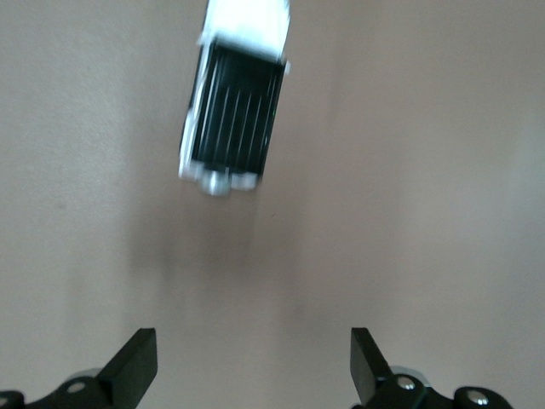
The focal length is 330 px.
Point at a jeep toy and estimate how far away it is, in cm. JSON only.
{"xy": [234, 118], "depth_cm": 16.9}
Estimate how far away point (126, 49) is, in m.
0.205
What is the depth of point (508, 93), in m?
0.304
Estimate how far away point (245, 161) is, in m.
0.175
